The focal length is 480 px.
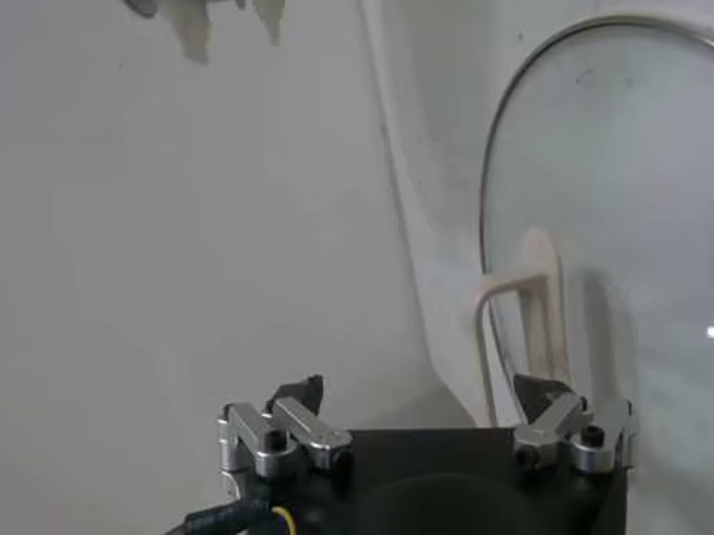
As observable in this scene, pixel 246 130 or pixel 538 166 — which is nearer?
pixel 538 166

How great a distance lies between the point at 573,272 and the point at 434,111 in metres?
0.24

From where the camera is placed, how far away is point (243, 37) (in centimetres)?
63.5

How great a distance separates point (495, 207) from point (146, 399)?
0.55 m

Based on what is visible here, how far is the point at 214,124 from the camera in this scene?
2.109 feet

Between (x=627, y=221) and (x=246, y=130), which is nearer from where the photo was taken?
(x=627, y=221)

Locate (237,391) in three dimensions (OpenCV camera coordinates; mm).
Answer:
(-165, 174, 681)

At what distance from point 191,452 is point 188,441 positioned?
0.69 inches

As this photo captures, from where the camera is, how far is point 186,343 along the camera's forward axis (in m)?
0.67

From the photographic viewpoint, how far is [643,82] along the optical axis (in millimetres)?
178

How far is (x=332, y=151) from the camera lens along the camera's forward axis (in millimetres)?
663

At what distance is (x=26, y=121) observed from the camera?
0.62 m

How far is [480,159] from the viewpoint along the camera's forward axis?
351mm

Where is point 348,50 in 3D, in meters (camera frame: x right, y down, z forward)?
(-0.010, -0.294, 0.650)

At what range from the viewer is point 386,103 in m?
0.62

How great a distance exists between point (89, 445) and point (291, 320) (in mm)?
316

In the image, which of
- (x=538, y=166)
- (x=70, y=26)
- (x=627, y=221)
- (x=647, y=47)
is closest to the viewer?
(x=647, y=47)

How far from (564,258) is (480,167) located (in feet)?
0.39

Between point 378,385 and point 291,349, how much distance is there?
0.454ft

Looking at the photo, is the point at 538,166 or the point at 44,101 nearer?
the point at 538,166

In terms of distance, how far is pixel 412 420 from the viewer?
711 mm

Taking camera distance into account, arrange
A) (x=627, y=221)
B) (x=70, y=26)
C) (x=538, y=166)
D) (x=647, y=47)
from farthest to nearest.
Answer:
(x=70, y=26) > (x=538, y=166) > (x=627, y=221) > (x=647, y=47)

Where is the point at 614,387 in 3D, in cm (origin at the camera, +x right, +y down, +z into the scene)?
(13.6, 6.3, 24.0)
